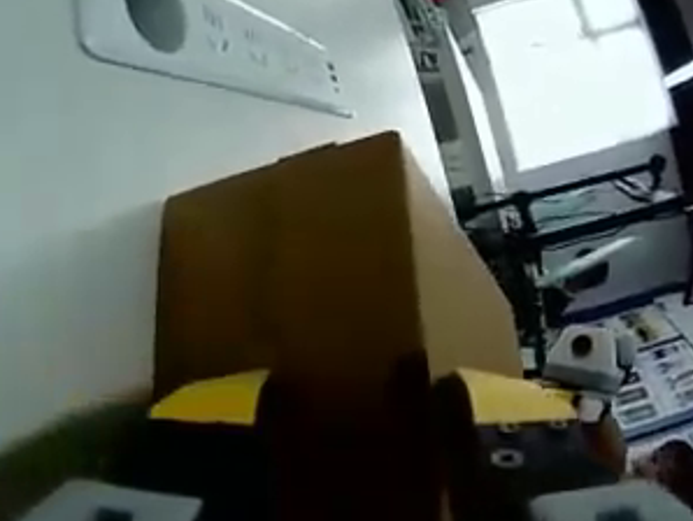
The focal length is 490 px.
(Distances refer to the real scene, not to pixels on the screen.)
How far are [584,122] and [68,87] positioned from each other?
4.793 meters

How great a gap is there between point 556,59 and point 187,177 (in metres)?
4.701

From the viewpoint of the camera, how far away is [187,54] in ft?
0.946

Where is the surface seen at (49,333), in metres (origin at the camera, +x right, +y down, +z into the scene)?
(-0.119, 0.035, 0.172)

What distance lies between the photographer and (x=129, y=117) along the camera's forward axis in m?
0.233

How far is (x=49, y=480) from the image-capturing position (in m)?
0.154

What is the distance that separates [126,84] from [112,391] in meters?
0.159

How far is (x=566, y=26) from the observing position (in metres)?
3.948

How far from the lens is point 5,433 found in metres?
0.143

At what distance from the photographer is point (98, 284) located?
20.1cm

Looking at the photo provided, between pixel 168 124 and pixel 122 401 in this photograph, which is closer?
pixel 122 401

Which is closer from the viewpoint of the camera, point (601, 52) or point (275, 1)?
point (275, 1)

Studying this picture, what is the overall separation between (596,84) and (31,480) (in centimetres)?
493.8

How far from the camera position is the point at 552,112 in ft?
13.803

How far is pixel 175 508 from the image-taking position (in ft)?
0.236

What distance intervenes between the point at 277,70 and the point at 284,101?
28 millimetres

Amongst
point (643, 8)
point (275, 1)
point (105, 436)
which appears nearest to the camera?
point (105, 436)

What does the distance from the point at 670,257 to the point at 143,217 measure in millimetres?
5526

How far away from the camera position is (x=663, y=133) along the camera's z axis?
3.964 meters

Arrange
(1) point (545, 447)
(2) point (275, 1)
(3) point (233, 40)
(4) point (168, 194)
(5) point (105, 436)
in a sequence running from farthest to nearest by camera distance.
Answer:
(2) point (275, 1) → (3) point (233, 40) → (4) point (168, 194) → (5) point (105, 436) → (1) point (545, 447)

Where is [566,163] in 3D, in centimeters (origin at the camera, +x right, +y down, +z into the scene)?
(210.7, -85.3, 428.2)

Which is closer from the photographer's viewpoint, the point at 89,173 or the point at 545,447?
the point at 545,447

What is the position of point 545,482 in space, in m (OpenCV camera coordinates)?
(0.034, 0.040, 0.075)
